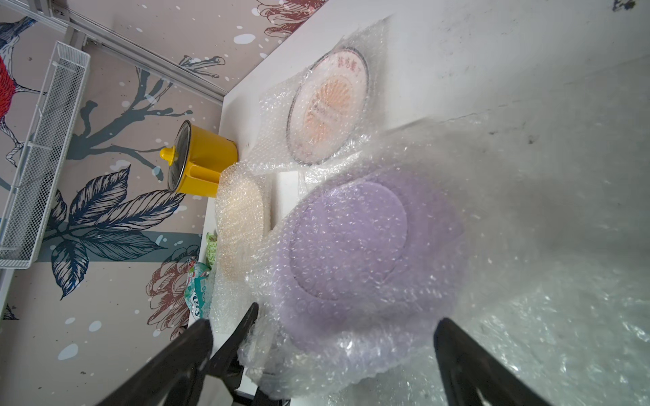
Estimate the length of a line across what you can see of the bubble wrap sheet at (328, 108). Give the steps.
Physical size: about 26.8 cm
Edge pixels: (247, 164), (384, 70)
Size in the image = sqrt((384 - 247)^2 + (164 - 70)^2) = 166 px
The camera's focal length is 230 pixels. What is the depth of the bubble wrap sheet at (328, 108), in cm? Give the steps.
Distance from the camera = focal length * physical size / size in the image = 230 * 26.8 / 166 = 37.1 cm
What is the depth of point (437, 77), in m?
0.26
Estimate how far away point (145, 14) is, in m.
0.55
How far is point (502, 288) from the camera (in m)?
0.18
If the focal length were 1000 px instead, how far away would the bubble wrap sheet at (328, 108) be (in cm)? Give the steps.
Distance from the camera = focal length * physical size / size in the image = 1000 * 26.8 / 166 = 161.4 cm
